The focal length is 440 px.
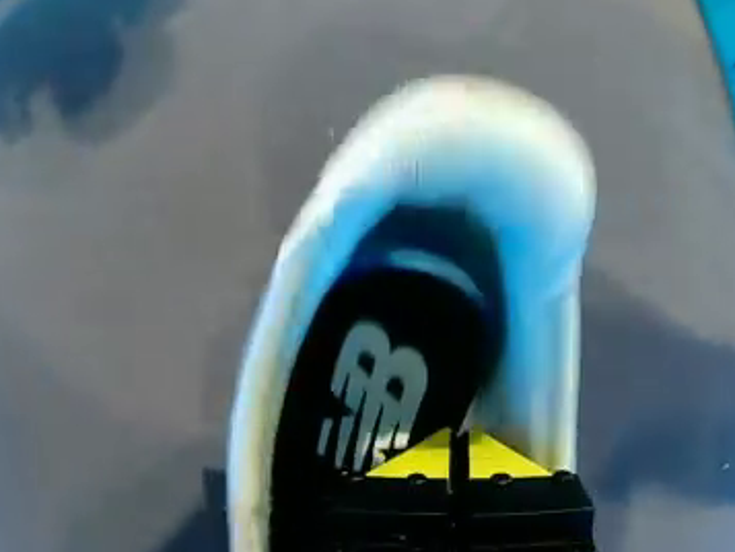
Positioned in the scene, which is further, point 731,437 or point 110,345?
point 731,437

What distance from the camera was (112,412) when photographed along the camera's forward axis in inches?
5.97

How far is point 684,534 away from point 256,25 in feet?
1.194

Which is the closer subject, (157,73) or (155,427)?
(155,427)

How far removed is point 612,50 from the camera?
8.88 inches

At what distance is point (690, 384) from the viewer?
18.2 cm

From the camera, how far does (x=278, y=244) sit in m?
0.174

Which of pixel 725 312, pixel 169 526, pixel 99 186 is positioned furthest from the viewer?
pixel 725 312

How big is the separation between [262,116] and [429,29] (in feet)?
0.334

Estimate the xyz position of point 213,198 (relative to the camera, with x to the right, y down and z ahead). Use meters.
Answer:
(-0.067, -0.032, 0.174)

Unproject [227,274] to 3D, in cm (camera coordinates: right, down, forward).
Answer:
(-5.7, 0.0, 16.9)

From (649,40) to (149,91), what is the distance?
32.9 centimetres

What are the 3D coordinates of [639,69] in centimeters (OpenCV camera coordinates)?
(17.6, -14.3, 22.6)

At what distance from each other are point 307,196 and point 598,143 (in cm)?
15.7

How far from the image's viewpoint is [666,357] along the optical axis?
0.184 m

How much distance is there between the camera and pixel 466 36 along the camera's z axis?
20.9cm

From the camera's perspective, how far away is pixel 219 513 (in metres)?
0.149

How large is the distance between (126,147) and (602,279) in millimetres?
236

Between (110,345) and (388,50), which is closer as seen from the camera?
(110,345)

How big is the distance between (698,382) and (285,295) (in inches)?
9.00

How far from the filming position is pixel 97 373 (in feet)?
0.505

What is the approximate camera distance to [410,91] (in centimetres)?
19.6

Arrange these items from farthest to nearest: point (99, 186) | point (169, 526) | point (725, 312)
point (725, 312), point (99, 186), point (169, 526)
